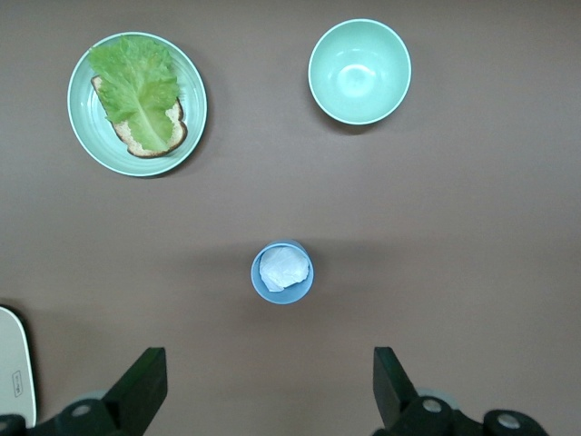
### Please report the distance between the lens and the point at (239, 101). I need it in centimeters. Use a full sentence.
The depth at the point at (239, 101) is 51.9 centimeters.

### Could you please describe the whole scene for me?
A plain grey-brown surface is seen from above, with a pale green plate holding a slice of bread topped with a lettuce leaf, and an empty bowl of a similar colour to its right. Near the middle is a small blue cup with something white and crumpled in it. Two dark gripper fingers reach in from the bottom, and part of a white rounded object shows at the lower left.

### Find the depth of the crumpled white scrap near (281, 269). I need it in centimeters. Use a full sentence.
From the lens, the crumpled white scrap near (281, 269) is about 48.8 centimeters away.

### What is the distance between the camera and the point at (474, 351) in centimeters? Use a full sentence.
The depth of the point at (474, 351) is 55.9 centimeters.

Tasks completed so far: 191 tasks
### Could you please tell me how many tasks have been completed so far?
So far, 191 tasks have been completed.

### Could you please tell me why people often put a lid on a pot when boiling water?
A lid keeps the heat in, so the water boils faster and uses less energy.

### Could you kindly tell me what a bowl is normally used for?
A bowl is normally used for holding or serving food such as soup, cereal or salad.

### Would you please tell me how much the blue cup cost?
Sorry, the photo can't show that.

